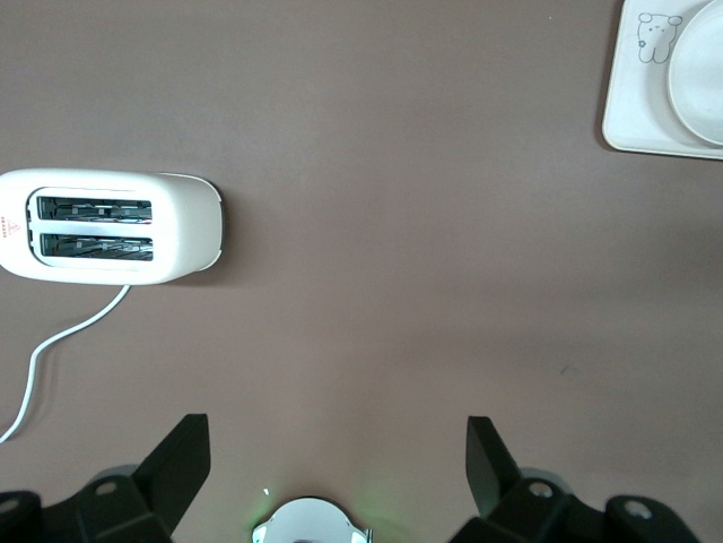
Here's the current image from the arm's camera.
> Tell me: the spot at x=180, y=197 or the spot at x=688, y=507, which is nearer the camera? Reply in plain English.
That's the spot at x=180, y=197.
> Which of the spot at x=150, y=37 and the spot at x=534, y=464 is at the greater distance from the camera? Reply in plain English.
I think the spot at x=534, y=464.
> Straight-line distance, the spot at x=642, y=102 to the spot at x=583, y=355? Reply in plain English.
About 14.8 inches apart.
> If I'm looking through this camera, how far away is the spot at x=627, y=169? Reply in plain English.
About 24.8 inches from the camera.
